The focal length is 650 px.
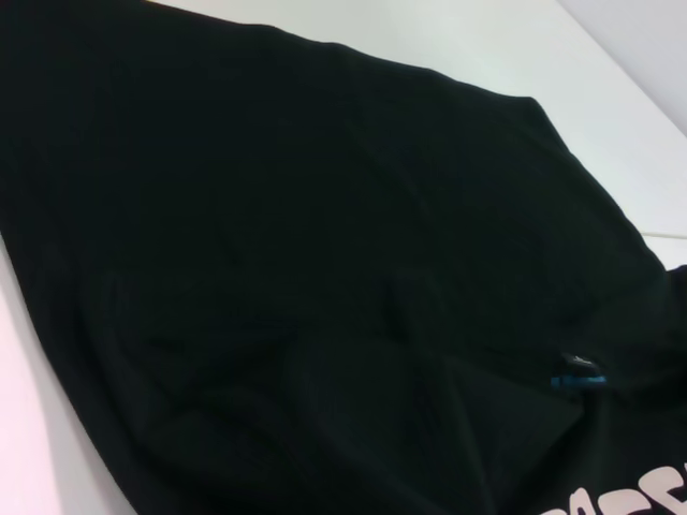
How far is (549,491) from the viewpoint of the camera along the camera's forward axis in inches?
12.46

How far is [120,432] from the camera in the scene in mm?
236

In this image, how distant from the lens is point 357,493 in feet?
0.857

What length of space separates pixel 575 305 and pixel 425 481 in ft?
0.701

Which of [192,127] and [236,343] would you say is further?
[192,127]

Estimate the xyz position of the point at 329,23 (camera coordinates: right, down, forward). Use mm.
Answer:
(-6, -204, 563)

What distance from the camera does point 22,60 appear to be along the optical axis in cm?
33.9

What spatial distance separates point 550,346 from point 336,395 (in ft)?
0.550

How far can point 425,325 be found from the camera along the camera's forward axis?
1.162 feet

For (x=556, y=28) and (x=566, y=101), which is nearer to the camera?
(x=566, y=101)

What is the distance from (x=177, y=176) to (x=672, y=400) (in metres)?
0.330

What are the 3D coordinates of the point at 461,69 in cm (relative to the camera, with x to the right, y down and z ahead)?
(12.2, -18.9, 64.6)

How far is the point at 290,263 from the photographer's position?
0.336 metres

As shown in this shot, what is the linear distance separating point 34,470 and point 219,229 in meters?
0.146

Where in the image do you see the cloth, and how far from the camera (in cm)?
(322, 268), 34.5 cm

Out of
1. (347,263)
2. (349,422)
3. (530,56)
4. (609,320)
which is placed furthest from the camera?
(530,56)

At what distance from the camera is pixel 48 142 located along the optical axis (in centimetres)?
31.1

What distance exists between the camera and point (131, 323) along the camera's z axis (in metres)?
0.266
